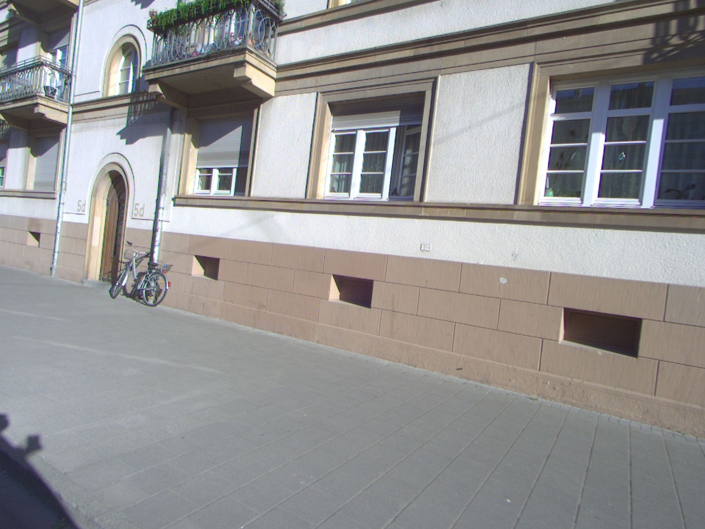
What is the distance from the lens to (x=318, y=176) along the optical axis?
7.58 m

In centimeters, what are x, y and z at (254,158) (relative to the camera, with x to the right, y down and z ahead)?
(-188, -195, 843)

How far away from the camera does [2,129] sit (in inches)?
588

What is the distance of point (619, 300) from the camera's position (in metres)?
5.01

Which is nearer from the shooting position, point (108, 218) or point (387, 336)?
point (387, 336)

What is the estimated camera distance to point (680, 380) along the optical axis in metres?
4.66

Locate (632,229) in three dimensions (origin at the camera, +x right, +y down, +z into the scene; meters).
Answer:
(3.26, -0.40, 5.03)

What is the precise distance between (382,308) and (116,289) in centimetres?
687

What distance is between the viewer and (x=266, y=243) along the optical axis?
318 inches

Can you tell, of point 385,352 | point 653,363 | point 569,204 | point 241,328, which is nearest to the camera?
point 653,363

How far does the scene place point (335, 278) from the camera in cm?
735

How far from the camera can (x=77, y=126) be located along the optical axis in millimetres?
12211

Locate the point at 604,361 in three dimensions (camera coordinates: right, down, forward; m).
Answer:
(2.98, 1.10, 5.07)

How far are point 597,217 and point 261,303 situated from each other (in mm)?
5579

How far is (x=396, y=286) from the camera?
6.59 meters

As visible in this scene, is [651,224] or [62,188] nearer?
[651,224]

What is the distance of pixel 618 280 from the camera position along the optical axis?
5.04 m

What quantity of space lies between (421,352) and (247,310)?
11.8ft

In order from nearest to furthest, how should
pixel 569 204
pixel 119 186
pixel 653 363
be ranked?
1. pixel 653 363
2. pixel 569 204
3. pixel 119 186

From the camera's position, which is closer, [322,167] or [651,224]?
[651,224]

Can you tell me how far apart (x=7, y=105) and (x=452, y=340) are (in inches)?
560

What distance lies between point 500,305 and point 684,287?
1.97 m

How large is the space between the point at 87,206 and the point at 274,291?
7092 mm
